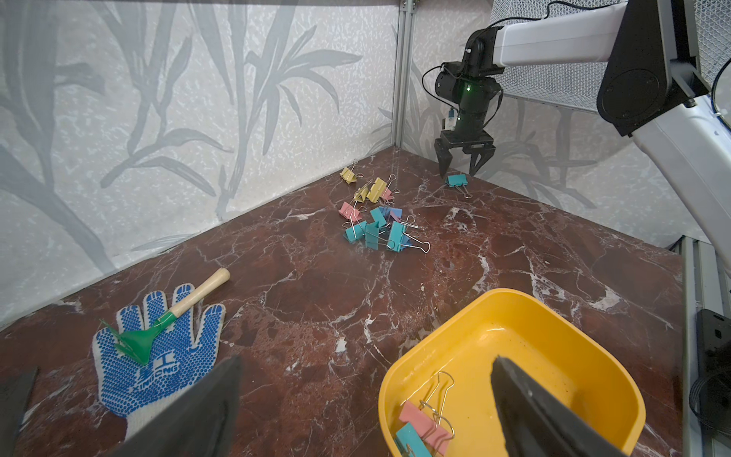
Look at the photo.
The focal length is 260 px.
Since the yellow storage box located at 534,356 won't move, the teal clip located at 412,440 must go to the right in the image to meet it.
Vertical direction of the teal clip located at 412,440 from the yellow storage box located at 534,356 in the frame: down
